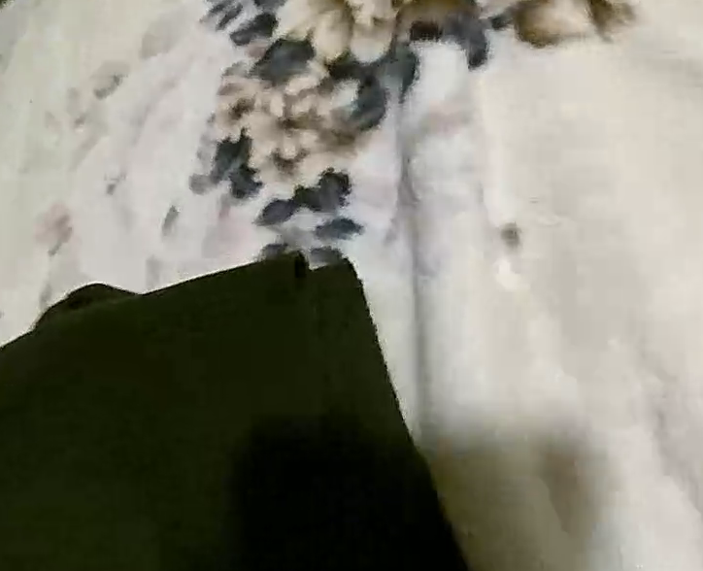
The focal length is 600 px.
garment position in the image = (129, 492)
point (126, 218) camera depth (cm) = 24.4
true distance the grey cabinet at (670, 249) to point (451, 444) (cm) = not in frame
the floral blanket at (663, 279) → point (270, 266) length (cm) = 10.3
